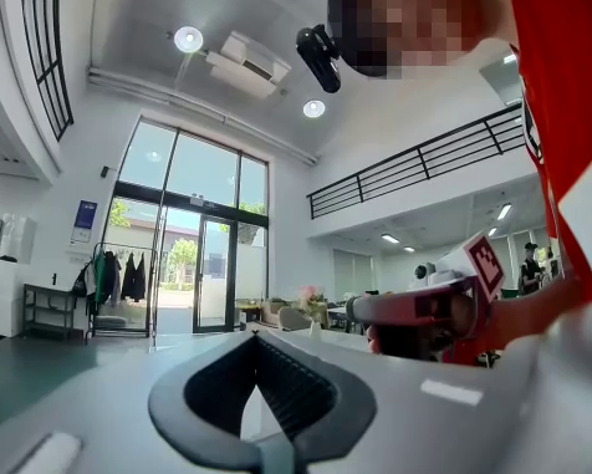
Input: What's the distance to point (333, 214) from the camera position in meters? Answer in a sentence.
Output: The z-distance from the camera to point (333, 214) is 5.18 meters.
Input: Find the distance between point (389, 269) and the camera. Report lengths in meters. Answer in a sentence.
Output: As far as I can tell, point (389, 269) is 7.50 meters from the camera.
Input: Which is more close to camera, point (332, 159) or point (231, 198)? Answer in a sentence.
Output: Point (332, 159) and point (231, 198) differ in depth, and the closer of them is point (231, 198).
